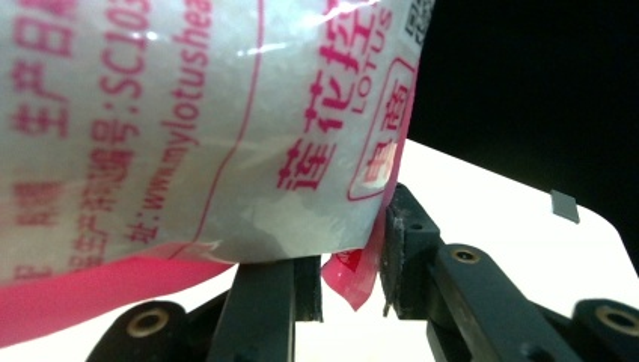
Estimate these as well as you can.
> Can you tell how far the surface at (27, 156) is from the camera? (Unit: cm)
4.3 cm
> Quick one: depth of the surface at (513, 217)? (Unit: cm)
25.3 cm
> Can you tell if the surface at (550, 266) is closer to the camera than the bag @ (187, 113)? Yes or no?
no
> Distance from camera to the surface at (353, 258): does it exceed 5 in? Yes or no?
no
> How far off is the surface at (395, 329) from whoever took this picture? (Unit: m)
0.161 m
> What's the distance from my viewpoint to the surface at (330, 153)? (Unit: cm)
6.1 cm
